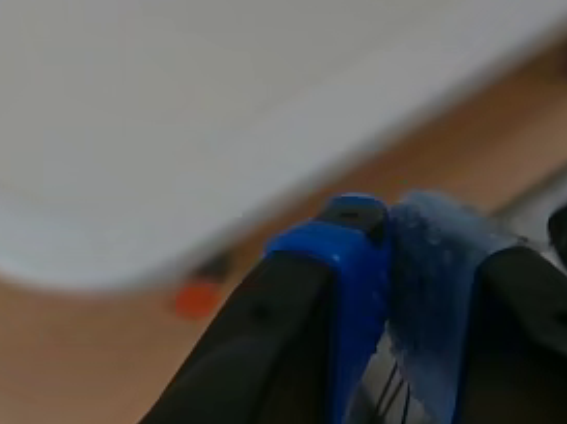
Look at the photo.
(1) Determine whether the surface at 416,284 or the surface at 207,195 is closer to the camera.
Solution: The surface at 416,284
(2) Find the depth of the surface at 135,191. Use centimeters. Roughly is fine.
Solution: 23 cm
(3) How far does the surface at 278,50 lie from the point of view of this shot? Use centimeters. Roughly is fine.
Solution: 23 cm
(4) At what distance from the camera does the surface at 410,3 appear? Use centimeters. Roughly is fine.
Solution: 23 cm
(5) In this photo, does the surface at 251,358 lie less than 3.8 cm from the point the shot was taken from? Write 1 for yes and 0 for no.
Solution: 0
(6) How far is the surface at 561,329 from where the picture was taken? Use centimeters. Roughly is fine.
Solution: 9 cm
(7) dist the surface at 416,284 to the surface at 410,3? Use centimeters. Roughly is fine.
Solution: 13 cm
